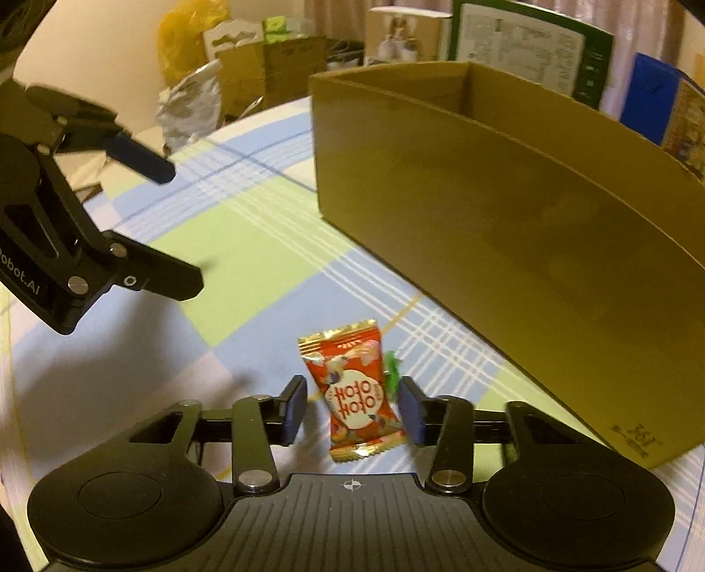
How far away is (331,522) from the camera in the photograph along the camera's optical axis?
47mm

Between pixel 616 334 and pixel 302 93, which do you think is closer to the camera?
pixel 616 334

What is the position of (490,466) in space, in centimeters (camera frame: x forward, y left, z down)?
(15.2, -7.6, 8.8)

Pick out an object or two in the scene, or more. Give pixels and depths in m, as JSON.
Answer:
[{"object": "red snack packet", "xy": [356, 396], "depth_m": 0.157}, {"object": "table", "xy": [247, 260], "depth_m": 0.254}]

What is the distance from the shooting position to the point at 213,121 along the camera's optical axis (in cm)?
97.8

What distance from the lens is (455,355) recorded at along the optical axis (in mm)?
202

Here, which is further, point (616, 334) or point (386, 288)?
point (386, 288)

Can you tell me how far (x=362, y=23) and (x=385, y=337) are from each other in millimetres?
1747

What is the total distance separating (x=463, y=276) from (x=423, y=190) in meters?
0.06

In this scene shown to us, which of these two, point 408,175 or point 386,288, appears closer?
point 408,175

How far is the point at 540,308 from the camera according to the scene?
0.15 metres

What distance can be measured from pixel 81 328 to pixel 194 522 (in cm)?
25.3

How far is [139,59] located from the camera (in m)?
1.05

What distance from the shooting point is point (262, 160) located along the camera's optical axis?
0.37 meters

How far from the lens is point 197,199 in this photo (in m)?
0.32

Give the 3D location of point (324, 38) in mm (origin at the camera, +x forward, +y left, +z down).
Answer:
(1049, 115, -1119)

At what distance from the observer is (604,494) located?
4.2cm

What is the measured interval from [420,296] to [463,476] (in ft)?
0.59
